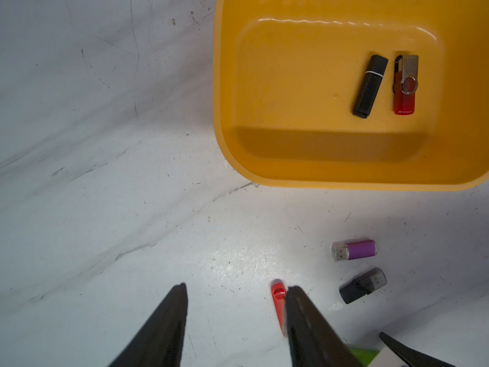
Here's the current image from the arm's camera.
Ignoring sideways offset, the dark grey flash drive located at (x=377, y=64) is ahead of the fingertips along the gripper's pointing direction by 0.170 m.
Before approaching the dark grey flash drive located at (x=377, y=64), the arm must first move 0.137 m to the right and 0.093 m up.
